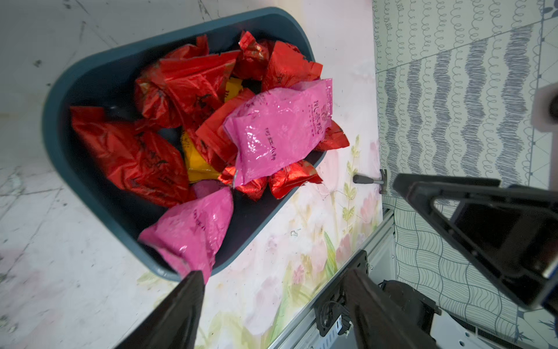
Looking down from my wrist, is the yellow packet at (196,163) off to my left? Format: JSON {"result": true}
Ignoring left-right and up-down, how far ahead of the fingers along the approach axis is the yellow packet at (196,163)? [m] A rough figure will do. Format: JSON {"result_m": 0.10}
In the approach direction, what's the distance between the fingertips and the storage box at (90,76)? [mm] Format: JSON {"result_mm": 61}
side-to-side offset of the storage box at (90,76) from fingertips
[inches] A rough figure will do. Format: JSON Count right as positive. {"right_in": -4}
